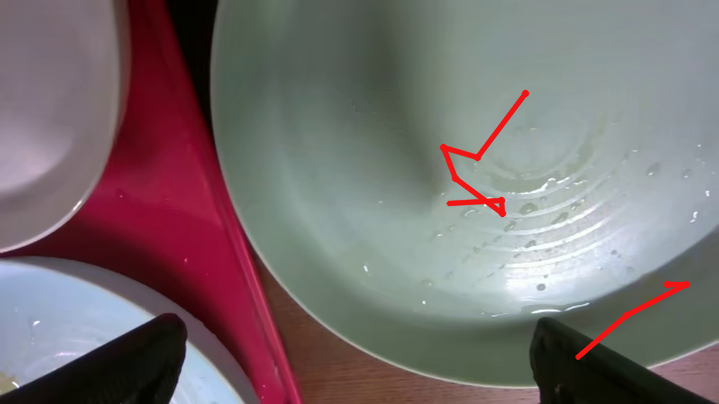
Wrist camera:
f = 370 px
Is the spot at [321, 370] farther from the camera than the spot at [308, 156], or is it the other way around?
The spot at [321, 370]
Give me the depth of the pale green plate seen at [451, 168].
4.9 inches
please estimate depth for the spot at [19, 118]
4.9 inches
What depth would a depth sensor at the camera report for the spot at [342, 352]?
6.4 inches
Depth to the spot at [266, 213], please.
4.9 inches
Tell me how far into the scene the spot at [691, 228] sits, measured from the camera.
5.0 inches
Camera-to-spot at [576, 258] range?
5.3 inches
